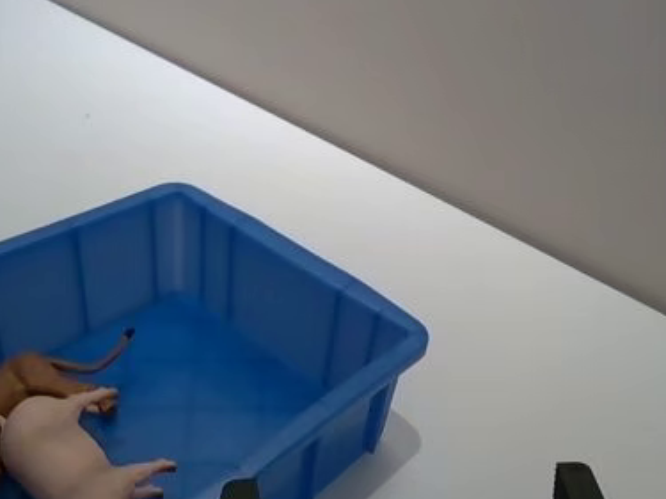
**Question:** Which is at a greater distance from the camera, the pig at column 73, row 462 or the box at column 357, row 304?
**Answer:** box

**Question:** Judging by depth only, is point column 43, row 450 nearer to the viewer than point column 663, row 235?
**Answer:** Yep

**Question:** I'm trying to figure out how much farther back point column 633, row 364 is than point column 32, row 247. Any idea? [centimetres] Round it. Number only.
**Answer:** 10

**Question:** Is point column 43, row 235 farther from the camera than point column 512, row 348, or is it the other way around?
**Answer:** point column 512, row 348

